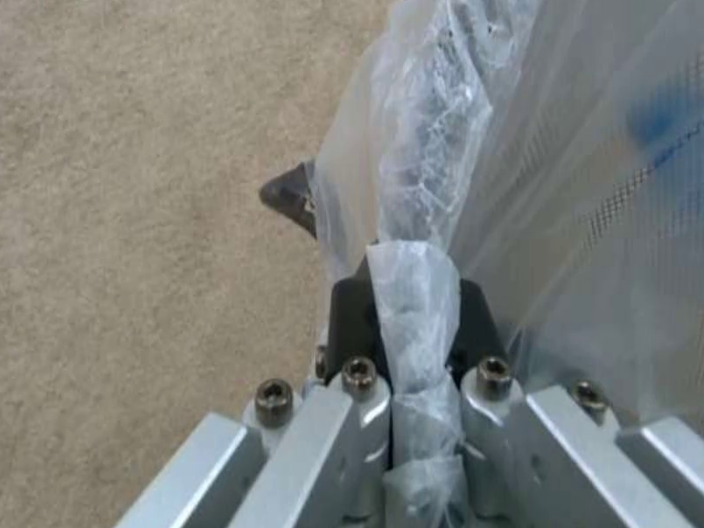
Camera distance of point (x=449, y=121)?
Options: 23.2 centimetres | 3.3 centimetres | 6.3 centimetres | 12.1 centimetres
12.1 centimetres
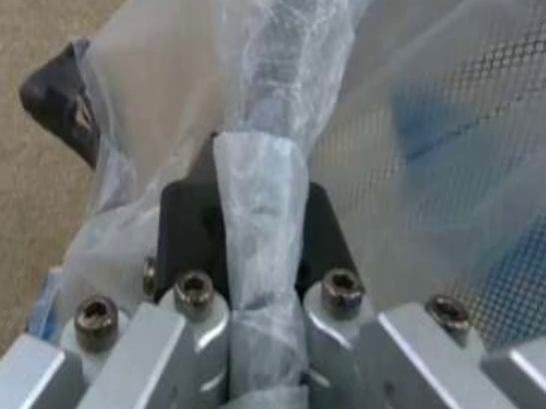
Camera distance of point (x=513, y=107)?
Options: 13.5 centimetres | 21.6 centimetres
21.6 centimetres
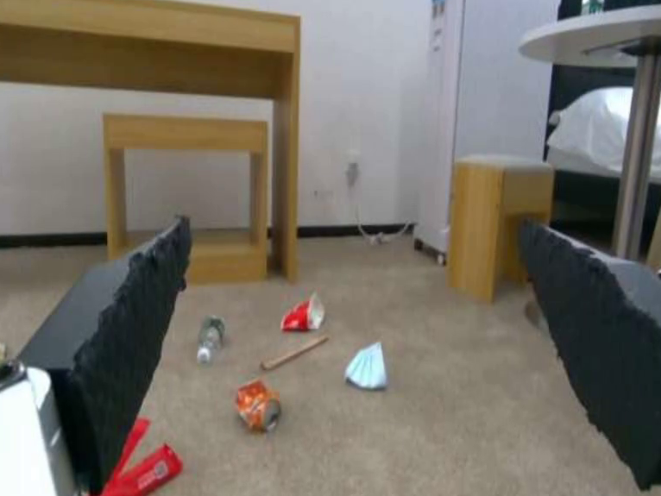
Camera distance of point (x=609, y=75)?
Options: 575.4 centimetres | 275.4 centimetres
275.4 centimetres
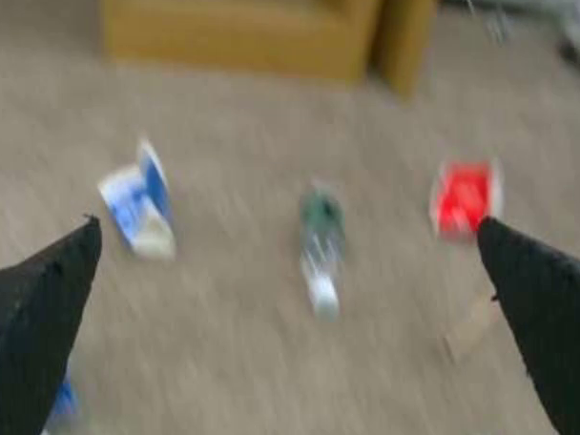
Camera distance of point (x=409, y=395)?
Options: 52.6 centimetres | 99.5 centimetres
52.6 centimetres
